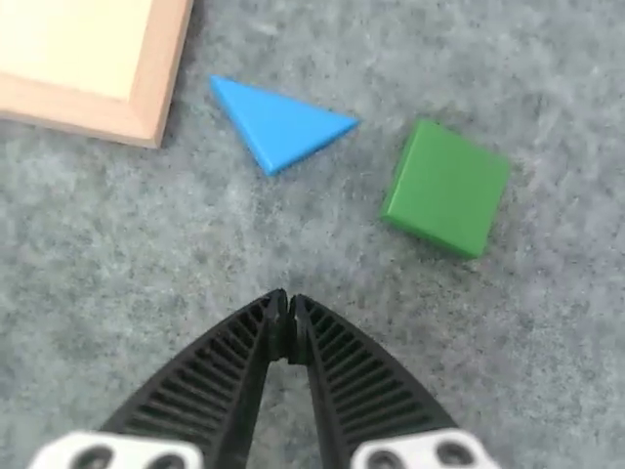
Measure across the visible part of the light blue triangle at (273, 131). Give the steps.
Physical size ≈ 2.4 cm
Edge pixels: (262, 167), (285, 96)
Apparent size = √((285 - 262)² + (167 - 96)²) = 75 px
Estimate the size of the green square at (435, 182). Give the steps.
Physical size ≈ 3.6 cm
Edge pixels: (398, 166), (495, 209)
Apparent size = √((495 - 398)² + (209 - 166)²) = 106 px
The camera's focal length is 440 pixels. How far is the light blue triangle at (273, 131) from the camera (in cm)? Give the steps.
Distance from the camera = focal length · physical size / apparent size = 440 · 2.4 / 75 = 14.1 cm
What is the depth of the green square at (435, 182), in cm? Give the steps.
Distance from the camera = focal length · physical size / apparent size = 440 · 3.6 / 106 = 14.9 cm
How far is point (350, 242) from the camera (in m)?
0.15
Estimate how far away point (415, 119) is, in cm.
15.6
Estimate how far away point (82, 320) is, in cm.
12.8
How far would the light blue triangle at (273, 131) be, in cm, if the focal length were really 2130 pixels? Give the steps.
Distance from the camera = focal length · physical size / apparent size = 2130 · 2.4 / 75 = 68.2 cm
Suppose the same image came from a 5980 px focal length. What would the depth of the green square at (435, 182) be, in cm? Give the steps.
Distance from the camera = focal length · physical size / apparent size = 5980 · 3.6 / 106 = 203.1 cm
